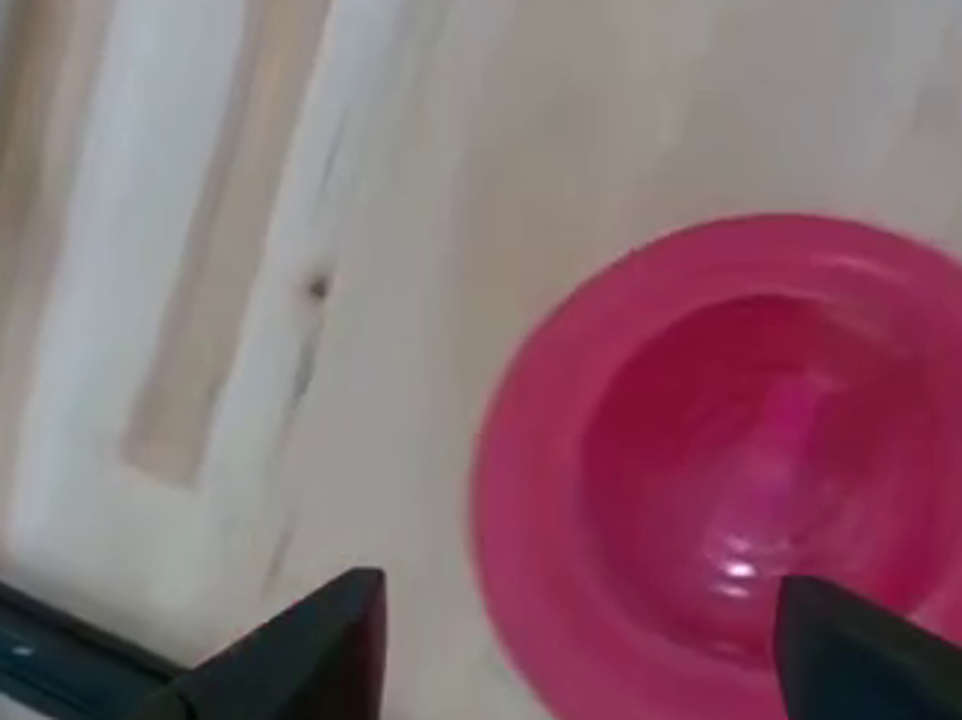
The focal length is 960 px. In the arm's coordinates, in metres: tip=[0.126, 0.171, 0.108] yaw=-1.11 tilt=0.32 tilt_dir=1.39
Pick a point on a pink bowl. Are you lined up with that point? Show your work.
Pink bowl: pixel (789, 405)
Where the gripper would land: (690, 451)
Gap right in the image: about 0.023 m
Gap up in the image: about 0.011 m
Image right, in the arm's axes = (cos(yaw), sin(yaw)) = (cos(-1.11), sin(-1.11)) = (0.445, -0.896)
Image up, in the arm's axes = (-sin(yaw), cos(yaw)) = (0.896, 0.445)
Move = gap right * image right + gap up * image up = 0.023 * (0.445, -0.896) + 0.011 * (0.896, 0.445) = (0.020, -0.016) m
Goal = tip + move = (0.126, 0.171) + (0.020, -0.016) = (0.146, 0.155) m
Length of the move = sqrt(0.020^2 + (-0.016)^2) = 0.026 m
Lined up (within 0.02 m)? 0.026 >= 0.02, so no
